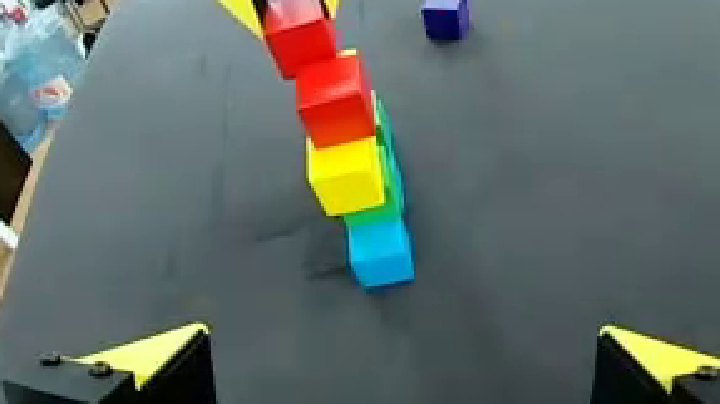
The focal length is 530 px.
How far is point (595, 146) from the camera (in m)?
0.333
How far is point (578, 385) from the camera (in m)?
0.235
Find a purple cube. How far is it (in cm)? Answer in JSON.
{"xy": [445, 11], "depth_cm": 41.6}
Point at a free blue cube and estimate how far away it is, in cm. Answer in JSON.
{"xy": [380, 244], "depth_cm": 28.0}
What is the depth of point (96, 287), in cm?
33.1
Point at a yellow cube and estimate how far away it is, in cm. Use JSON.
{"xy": [344, 174], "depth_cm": 24.4}
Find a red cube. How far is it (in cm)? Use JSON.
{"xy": [334, 91], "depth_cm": 23.9}
